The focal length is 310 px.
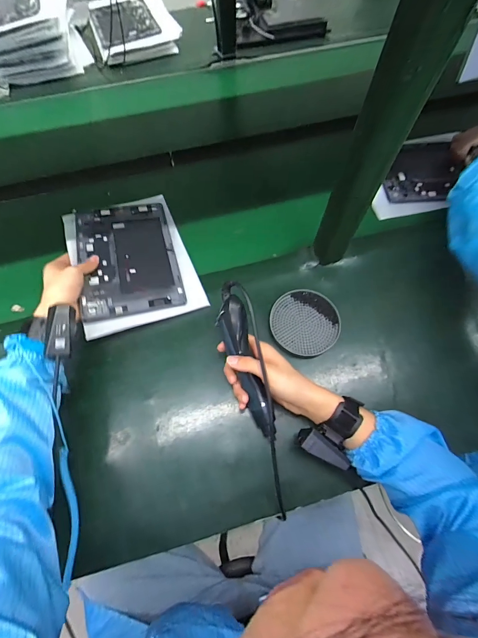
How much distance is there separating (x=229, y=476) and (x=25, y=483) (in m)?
0.250

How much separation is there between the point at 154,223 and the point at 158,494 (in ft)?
1.557

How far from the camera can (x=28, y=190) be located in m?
0.696

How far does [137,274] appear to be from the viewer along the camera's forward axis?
0.537 metres

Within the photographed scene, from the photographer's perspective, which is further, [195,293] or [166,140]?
[166,140]

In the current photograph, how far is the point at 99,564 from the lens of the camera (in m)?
0.399

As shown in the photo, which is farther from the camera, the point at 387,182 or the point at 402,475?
the point at 387,182

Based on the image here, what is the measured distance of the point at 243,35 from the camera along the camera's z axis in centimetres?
90.8

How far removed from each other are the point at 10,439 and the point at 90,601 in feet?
1.303

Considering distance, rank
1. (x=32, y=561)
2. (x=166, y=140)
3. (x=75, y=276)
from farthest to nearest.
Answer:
(x=166, y=140) > (x=75, y=276) > (x=32, y=561)

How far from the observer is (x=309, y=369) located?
49.9 cm

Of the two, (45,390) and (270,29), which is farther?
(270,29)

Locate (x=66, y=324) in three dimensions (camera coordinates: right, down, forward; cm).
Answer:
(-23.0, 0.7, 40.3)

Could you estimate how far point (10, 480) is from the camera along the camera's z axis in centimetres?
32.4

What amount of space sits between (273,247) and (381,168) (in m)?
0.239

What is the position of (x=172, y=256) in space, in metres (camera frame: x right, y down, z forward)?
(-0.125, -0.117, 0.566)

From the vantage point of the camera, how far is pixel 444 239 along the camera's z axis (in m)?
0.525

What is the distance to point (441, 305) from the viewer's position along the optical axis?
569 mm

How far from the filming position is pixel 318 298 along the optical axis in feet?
1.736

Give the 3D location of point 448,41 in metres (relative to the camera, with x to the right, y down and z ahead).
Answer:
(0.177, -0.235, 0.253)

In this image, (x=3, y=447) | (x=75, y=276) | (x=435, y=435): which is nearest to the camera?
(x=3, y=447)

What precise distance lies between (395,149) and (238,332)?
294 millimetres

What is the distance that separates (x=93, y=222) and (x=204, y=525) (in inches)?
21.66
